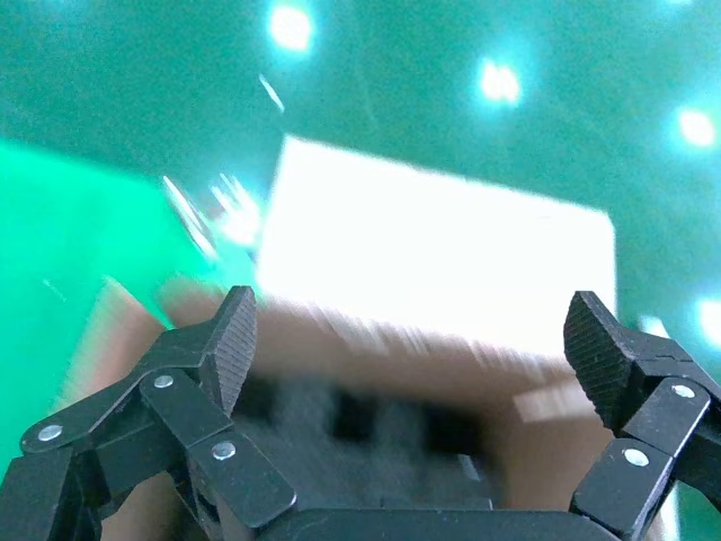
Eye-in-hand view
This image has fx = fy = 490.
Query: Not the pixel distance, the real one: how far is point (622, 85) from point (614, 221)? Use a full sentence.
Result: The vector from point (622, 85) to point (614, 221) has a length of 193 mm.
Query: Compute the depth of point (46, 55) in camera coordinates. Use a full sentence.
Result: Relative to the camera, point (46, 55) sits at a depth of 537 mm.
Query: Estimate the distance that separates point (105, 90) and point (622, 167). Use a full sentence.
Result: Point (622, 167) lies at a distance from point (105, 90) of about 587 mm.
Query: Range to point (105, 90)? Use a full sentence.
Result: Looking through the camera, point (105, 90) is about 533 mm away.
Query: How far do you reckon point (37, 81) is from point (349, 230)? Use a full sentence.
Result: The distance separating point (37, 81) and point (349, 230) is roughly 363 mm.
